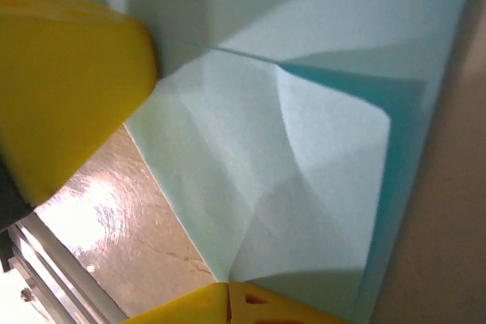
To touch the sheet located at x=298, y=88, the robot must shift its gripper 1 centimetre right, 6 centimetres up and 1 centimetre back.
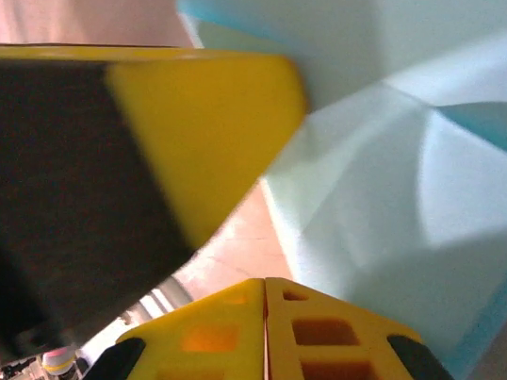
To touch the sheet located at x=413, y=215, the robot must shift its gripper 3 centimetres right, 3 centimetres up and 1 centimetre back.
